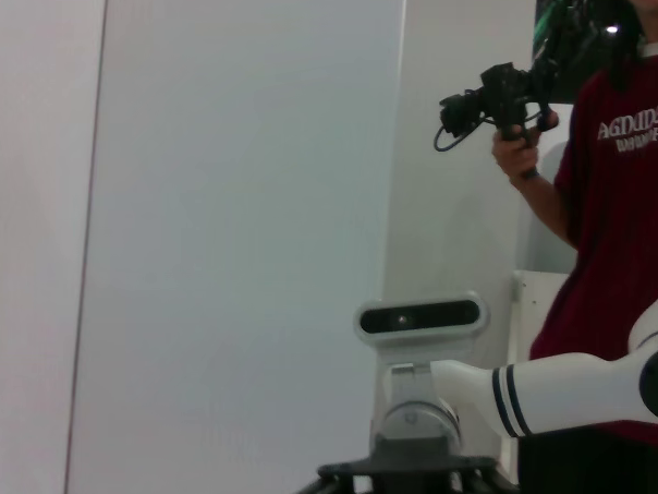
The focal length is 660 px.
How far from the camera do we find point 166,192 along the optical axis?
0.798m

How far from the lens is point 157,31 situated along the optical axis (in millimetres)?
800

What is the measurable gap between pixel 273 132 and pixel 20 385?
393 millimetres

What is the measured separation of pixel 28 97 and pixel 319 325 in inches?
15.81

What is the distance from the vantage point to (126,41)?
0.800m

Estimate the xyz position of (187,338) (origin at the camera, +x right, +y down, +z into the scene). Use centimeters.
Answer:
(-16.9, 11.0, 79.7)

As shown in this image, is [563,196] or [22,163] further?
[563,196]

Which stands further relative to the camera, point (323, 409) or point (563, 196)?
point (563, 196)

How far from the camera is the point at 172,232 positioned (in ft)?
2.615

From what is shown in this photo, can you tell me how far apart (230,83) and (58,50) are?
191 millimetres

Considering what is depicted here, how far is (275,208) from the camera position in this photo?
0.799 m

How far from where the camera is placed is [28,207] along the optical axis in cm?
68.7

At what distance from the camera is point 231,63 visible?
0.800 metres

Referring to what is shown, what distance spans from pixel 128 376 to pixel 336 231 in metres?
0.303

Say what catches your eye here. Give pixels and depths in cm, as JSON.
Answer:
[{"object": "dark red shirt", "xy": [624, 201], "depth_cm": 101.0}]

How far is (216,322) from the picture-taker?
0.797 metres

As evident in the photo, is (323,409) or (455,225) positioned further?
(455,225)

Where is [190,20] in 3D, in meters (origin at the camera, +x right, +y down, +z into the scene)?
(-0.166, -0.272, 0.801)
